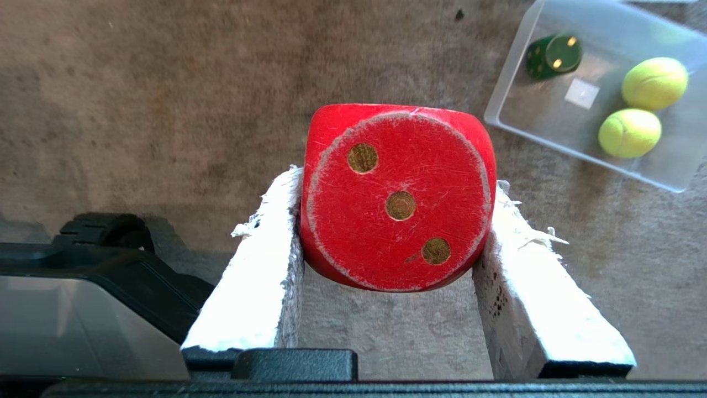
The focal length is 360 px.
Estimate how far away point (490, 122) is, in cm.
48.0
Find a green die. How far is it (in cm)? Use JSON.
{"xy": [553, 54], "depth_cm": 43.5}
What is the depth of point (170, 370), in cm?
30.7
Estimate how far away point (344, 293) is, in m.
0.546
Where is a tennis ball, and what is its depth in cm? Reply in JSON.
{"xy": [654, 86], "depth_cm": 44.7}
